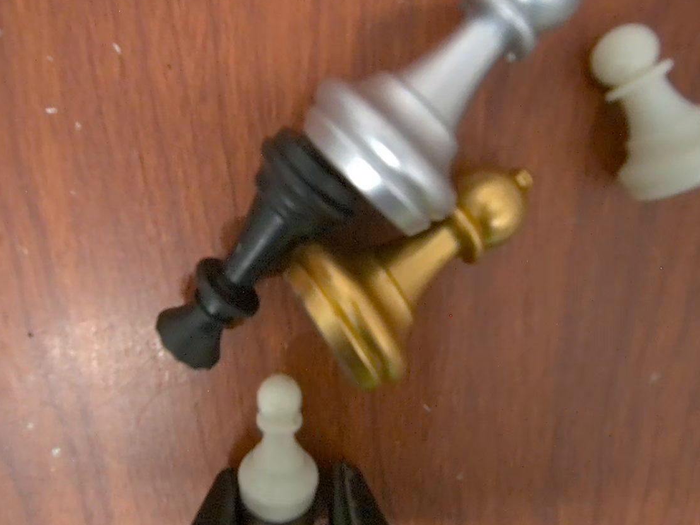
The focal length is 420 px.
Input: Which one is more distant from the lens: the surface at <9, 123> or the surface at <640, 517>?
Output: the surface at <640, 517>
Input: Please report the distance between the lens and the surface at <21, 383>. In metres, please. Roughly is fine.
Output: roughly 0.08m
Input: depth of the surface at <199, 380>
In metres, please. Roughly is fine.
Output: roughly 0.08m
Input: I want the one farther from the camera, the surface at <547, 92> or the surface at <658, 401>.
Output: the surface at <658, 401>
Input: Can you tell if the surface at <100, 196> is more than 0.1m away from the camera? Answer yes or no.
Output: no
Input: Estimate the true distance between the surface at <658, 401> and the surface at <547, 92>. In metres, please. Roughly is fine.
Output: roughly 0.06m
Input: distance from the surface at <640, 517> to the surface at <21, 383>? In metres, please. Roughly is fine.
Output: roughly 0.14m
Input: How far is it from the surface at <100, 196> over to the surface at <9, 123>? In metres, please. Roughly is fine.
Output: roughly 0.02m
